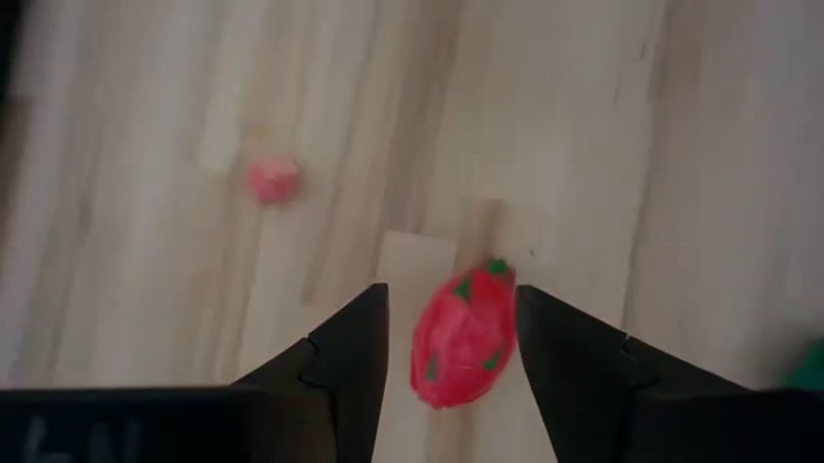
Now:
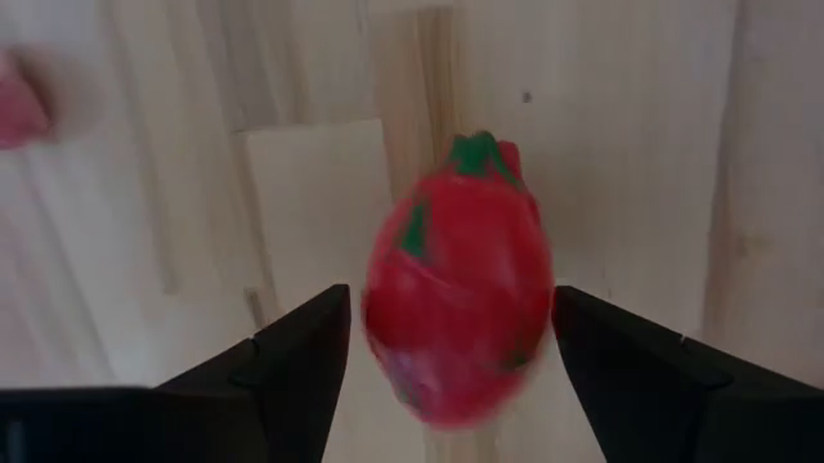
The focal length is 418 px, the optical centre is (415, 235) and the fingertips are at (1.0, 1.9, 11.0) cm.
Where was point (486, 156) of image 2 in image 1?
[502, 269]
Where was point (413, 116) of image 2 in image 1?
[474, 243]
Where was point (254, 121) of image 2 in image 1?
[393, 226]
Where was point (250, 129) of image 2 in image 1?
[390, 229]
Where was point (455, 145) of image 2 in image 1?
[490, 260]
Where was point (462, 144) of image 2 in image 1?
[492, 261]
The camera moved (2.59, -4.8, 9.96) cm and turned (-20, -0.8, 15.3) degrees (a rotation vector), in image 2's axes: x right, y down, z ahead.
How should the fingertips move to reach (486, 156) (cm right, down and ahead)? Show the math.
Match in image 1: (502, 269)
Lens distortion: small
With the camera's turn undone = (502, 269) rotated by (20, 0.8, -15.3) degrees = (498, 95)
Disparity in y = 95 - 156 = -61 px
Pixels from centre = 95 - 235 = -140 px
Depth = (focal length * move down - pixels from centre * move ahead) / disparity = (418 * (-4.8) - (-140) * 9.96) / (-61) = (-2006.4 - (-1394.4)) / (-61) = -612 / (-61) = 10.0 cm
Right of the camera = (x - centre x) * depth / focal length = (486 - 415) * 10.0 / 418 = 1.7 cm
Down from the camera = (y - centre y) * depth / focal length = (156 - 235) * 10.0 / 418 = -1.9 cm
From the fingertips = (right, down, depth) - fingertips = (1.7, -1.9, 10.0) - (1.0, 1.9, 11.0) = (0.7, -3.8, -1.0) cm
Between the fingers? no
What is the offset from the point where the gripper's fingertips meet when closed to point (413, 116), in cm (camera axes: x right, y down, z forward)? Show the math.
Match in image 1: (474, 243)
Lens distortion: small
With the camera's turn undone = (474, 243) rotated by (20, 0.8, -15.3) degrees = (463, 75)
Disparity in x = 463 - 413 = 50 px
Pixels from centre = 463 - 415 = 48 px
Depth = (focal length * move right - pixels from centre * move ahead) / disparity = (418 * 2.59 - 48 * 9.96) / 50 = (1082.62 - 478.08) / 50 = 604.54 / 50 = 12.1 cm
Right of the camera = (x - centre x) * depth / focal length = (413 - 415) * 12.1 / 418 = -0.1 cm
Down from the camera = (y - centre y) * depth / focal length = (116 - 235) * 12.1 / 418 = -3.4 cm
From the fingertips = (right, down, depth) - fingertips = (-0.1, -3.4, 12.1) - (1.0, 1.9, 11.0) = (-1.1, -5.3, 1.1) cm
Between the fingers? no
